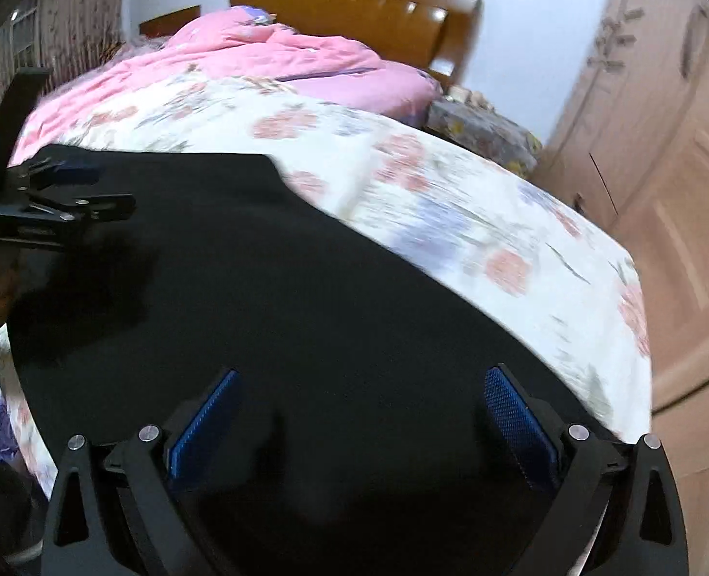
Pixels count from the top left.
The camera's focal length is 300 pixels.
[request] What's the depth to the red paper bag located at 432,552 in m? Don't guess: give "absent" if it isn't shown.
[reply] absent
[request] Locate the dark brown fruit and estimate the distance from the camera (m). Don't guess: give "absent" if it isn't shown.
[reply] absent
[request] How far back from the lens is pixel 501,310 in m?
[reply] 0.211 meters
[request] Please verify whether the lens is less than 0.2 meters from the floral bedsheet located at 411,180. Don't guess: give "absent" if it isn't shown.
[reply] no
